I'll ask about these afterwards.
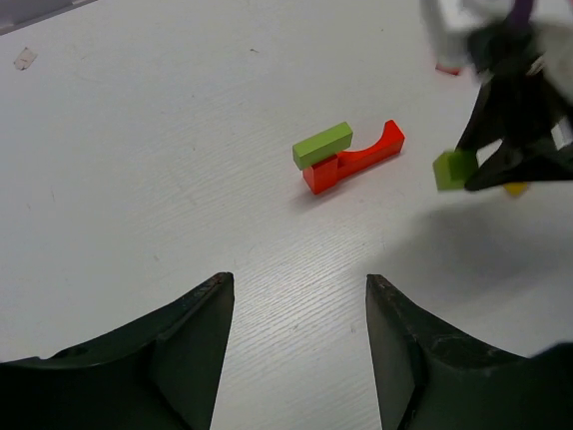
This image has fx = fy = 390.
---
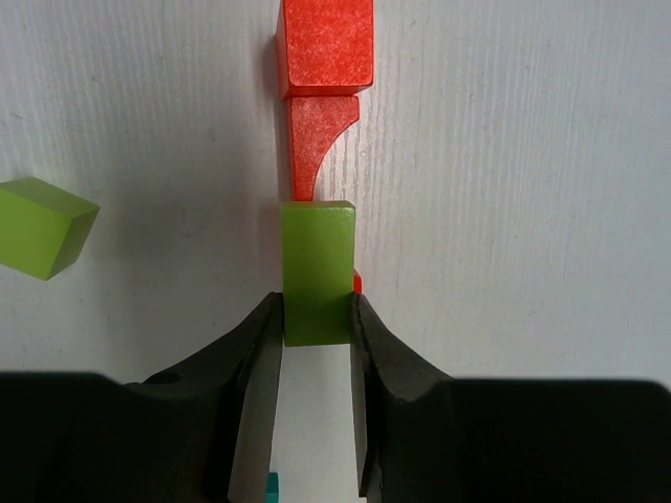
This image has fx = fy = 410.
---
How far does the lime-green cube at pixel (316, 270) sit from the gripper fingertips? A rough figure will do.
15 mm
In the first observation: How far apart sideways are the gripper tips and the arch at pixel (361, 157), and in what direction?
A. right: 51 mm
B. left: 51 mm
A
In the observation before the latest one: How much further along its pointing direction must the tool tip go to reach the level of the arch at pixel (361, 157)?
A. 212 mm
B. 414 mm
A
